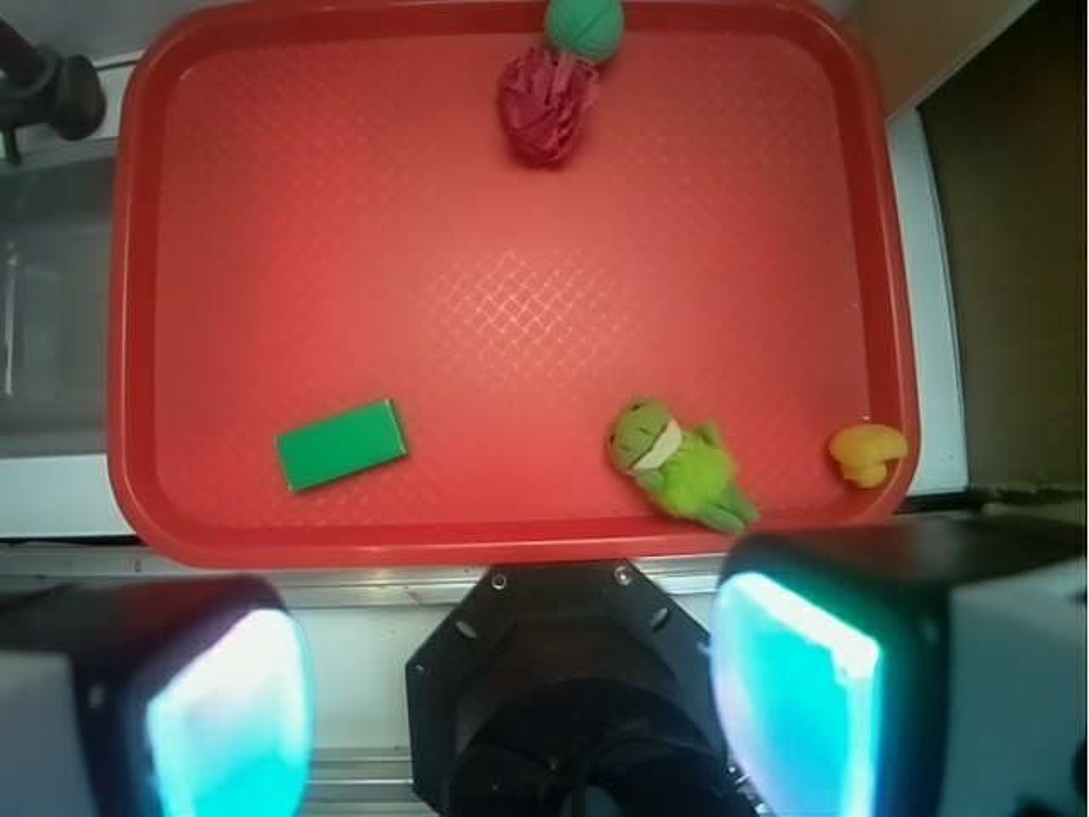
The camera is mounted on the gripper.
**the spot where the green plush frog located at (676,463) is: what camera-relative move (left/right, up/down, forward/back) gets the paper located at (545,101) there?
Options: 2 inches left / 7 inches down / 0 inches forward | 2 inches right / 7 inches up / 0 inches forward | 2 inches right / 7 inches down / 0 inches forward | 2 inches left / 7 inches up / 0 inches forward**
2 inches right / 7 inches down / 0 inches forward

**Imagine someone sliding the small yellow duck over to the green plush frog. Right or left, in the image?
Options: left | right**
left

**Looking at the gripper camera image, is the green block located at (342,441) wider than 0.5 inches?
Options: No | Yes**
Yes

**With the green plush frog as reference, answer right or left: where is the tray located at (205,205) in the image?
Options: left | right**
left

**Moving the small yellow duck horizontally to reach the green block located at (342,441): right or left?
Options: left | right**
left

